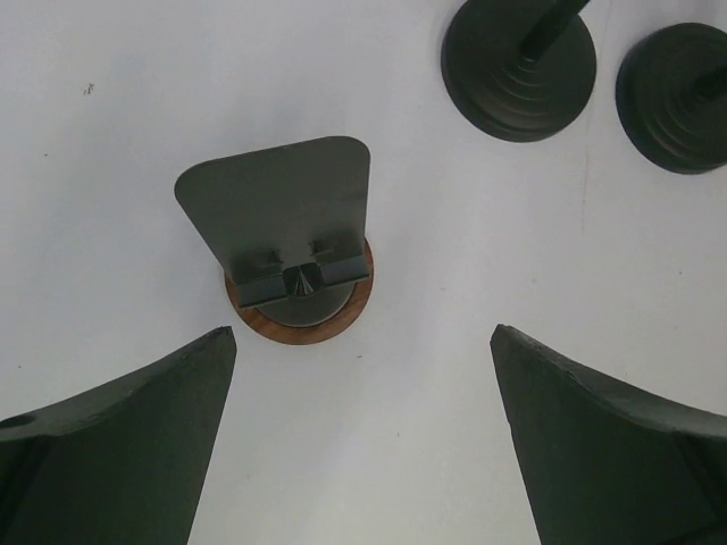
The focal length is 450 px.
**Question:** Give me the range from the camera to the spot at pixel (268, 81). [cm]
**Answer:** 29.8 centimetres

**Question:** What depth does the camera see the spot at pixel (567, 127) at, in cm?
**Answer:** 32.6 centimetres

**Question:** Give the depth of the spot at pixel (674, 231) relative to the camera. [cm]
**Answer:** 33.1 centimetres

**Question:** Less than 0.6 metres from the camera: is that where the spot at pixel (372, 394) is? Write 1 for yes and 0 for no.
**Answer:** 1

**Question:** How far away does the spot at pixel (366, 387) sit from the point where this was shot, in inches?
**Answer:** 11.4 inches

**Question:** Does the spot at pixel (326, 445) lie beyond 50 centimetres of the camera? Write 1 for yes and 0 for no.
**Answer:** 0

